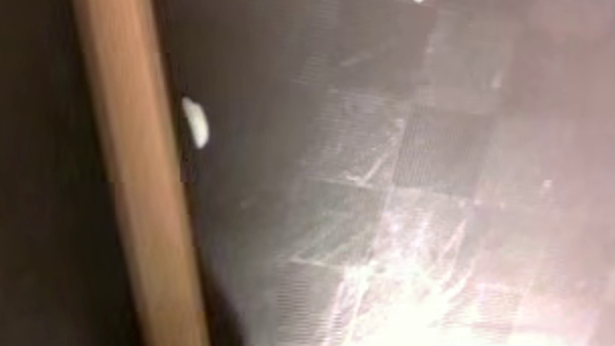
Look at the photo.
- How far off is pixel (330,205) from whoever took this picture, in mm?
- 92 mm
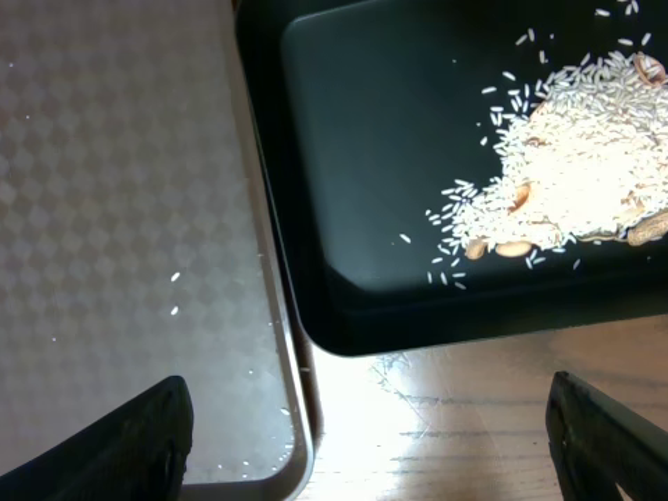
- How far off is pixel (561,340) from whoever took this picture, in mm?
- 253 mm
